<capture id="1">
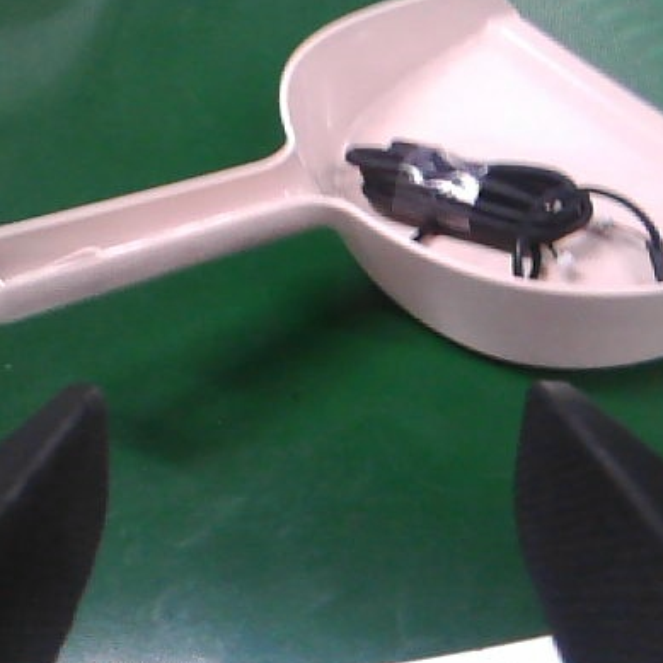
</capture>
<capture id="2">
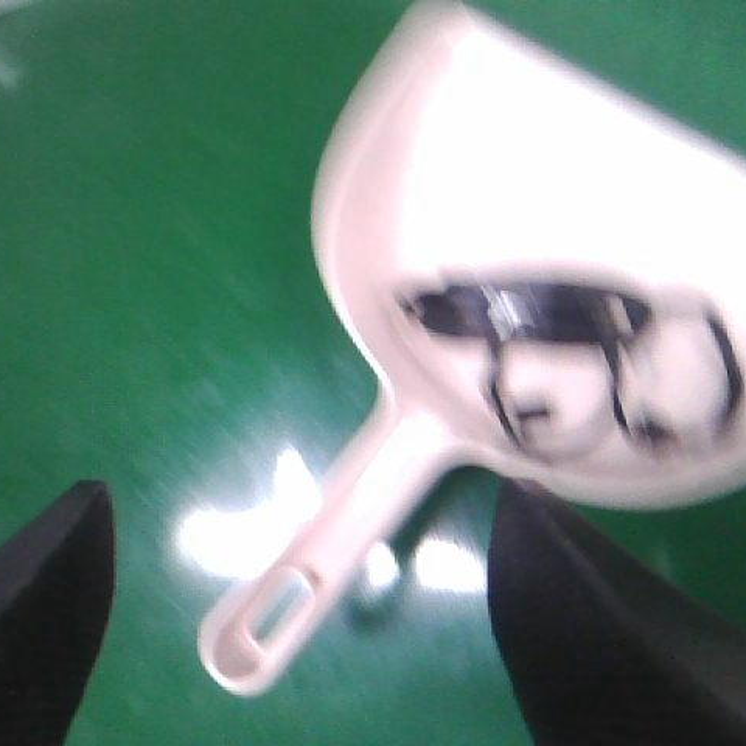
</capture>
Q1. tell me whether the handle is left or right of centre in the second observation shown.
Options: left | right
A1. left

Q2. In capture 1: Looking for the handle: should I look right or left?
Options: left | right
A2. left

